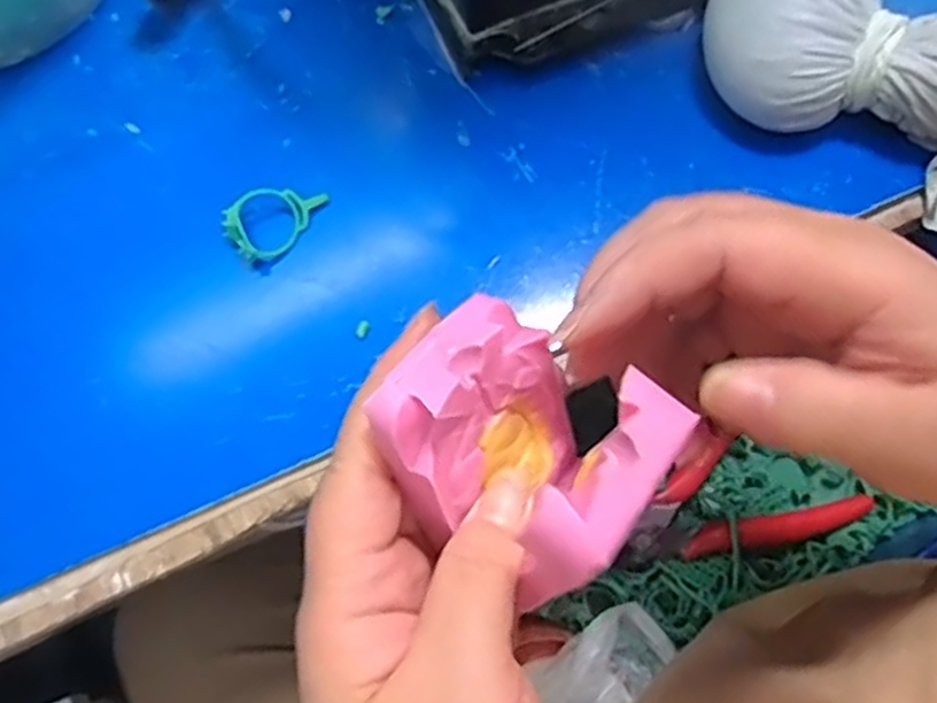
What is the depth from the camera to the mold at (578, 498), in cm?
19.6
